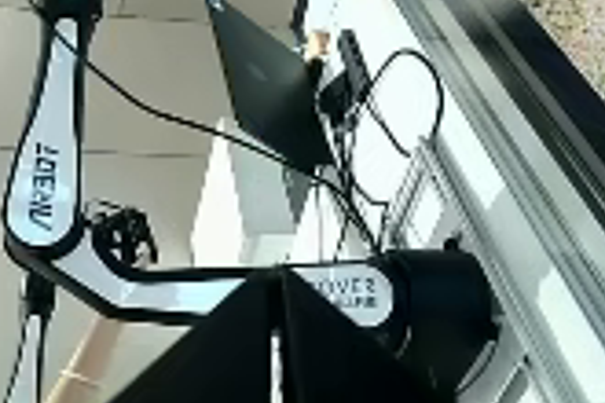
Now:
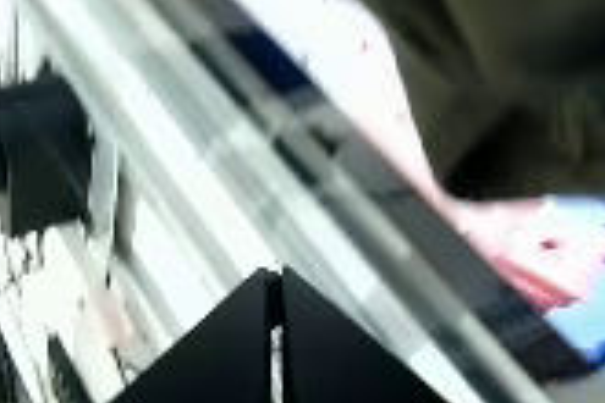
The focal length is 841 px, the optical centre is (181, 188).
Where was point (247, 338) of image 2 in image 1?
on the gripper
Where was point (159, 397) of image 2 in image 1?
on the gripper
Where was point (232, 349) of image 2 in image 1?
on the gripper
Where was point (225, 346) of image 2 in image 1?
on the gripper
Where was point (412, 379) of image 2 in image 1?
on the gripper
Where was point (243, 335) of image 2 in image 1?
on the gripper
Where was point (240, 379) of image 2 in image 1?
on the gripper
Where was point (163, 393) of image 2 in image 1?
on the gripper
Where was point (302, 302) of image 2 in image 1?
on the gripper
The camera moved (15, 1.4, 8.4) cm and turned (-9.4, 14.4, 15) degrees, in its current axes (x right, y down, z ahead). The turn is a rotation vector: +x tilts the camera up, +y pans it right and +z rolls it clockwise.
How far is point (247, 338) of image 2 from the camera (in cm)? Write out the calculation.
In image 1: it moves with the camera, so can't triangulate
Estimated depth ≈ 13.0 cm
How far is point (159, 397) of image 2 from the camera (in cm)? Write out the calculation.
In image 1: it moves with the camera, so can't triangulate
Estimated depth ≈ 11.1 cm
